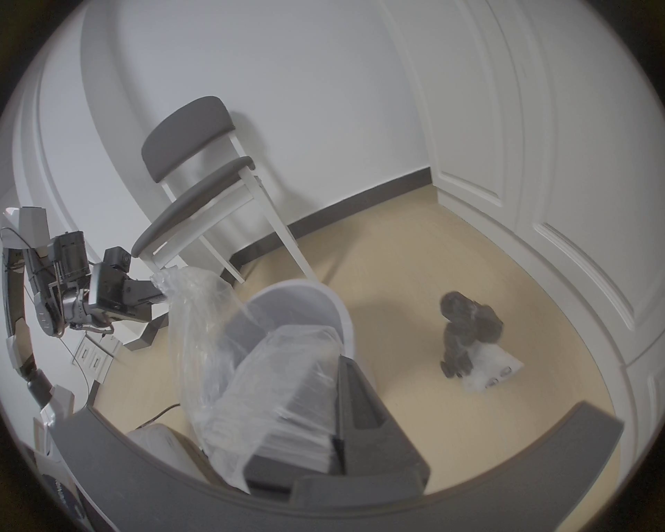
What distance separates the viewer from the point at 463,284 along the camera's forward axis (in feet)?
1.264

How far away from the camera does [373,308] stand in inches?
17.85

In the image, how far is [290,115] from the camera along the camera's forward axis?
23.03 inches

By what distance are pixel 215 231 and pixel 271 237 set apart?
0.316m

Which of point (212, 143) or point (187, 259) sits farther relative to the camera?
point (187, 259)

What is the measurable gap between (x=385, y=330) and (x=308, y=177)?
0.710m

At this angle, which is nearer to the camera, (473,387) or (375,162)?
(473,387)

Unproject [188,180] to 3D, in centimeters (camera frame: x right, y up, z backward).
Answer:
(-69.6, 42.2, -66.4)

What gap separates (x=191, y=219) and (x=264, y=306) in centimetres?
27.6

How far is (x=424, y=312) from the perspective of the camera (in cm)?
38.4

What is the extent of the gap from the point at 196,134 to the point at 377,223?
2.644ft

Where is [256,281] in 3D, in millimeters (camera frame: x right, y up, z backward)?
(-360, -65, -806)

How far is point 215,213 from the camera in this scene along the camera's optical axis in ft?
1.162

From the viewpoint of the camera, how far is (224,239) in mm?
890

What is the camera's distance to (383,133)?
2.165 ft

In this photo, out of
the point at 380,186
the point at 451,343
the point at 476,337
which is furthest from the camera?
the point at 380,186

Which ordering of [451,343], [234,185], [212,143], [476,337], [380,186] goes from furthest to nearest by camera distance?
1. [380,186]
2. [212,143]
3. [234,185]
4. [451,343]
5. [476,337]

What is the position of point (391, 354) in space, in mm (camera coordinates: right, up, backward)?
(128, -185, -348)

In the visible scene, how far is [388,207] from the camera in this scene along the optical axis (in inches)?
31.79

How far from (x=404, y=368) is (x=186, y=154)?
94.5 cm

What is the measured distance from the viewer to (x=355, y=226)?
797 mm

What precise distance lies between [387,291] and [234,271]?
709 millimetres

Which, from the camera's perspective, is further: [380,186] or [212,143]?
[380,186]
